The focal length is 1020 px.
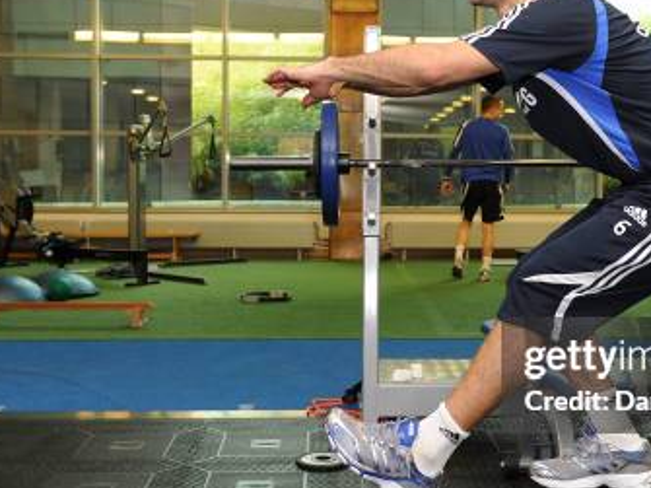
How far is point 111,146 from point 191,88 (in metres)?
1.11

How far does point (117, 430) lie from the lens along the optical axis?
3.58 m

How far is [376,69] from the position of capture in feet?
6.69

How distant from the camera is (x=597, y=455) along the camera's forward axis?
7.21 ft

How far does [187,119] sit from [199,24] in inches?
42.4

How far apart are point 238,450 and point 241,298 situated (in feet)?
13.2

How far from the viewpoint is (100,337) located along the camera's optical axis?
577cm

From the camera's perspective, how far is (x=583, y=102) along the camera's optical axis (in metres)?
2.01

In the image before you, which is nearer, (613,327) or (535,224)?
(613,327)

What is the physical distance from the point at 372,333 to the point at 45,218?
8.46 m

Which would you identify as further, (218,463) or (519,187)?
(519,187)

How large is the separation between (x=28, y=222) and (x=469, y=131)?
4157 mm

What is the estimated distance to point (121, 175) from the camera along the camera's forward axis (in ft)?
38.5

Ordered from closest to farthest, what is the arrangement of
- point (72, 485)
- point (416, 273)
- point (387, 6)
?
point (72, 485)
point (416, 273)
point (387, 6)

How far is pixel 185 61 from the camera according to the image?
11632 millimetres

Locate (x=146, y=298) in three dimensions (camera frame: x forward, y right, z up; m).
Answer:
(7.50, -1.29, -0.39)

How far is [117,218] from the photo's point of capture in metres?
11.0

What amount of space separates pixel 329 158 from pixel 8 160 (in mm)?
9928

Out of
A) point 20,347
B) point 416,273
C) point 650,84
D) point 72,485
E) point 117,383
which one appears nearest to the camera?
point 650,84

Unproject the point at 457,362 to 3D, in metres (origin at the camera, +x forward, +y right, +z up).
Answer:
(3.72, 0.49, -0.43)

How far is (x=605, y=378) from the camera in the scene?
2308mm

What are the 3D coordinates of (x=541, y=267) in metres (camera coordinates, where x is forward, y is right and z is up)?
(2.01, 0.43, -0.05)

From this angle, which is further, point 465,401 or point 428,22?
point 428,22
